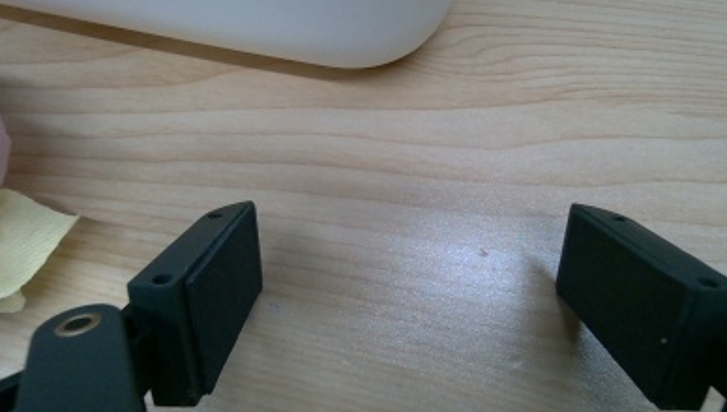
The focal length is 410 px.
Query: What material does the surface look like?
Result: Wood
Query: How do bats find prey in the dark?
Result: Many bats use echolocation, making calls and listening for the echoes.
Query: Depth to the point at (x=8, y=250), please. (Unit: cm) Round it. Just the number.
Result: 9
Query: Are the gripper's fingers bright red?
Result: No, they're black
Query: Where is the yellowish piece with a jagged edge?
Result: On the table, at the left edge
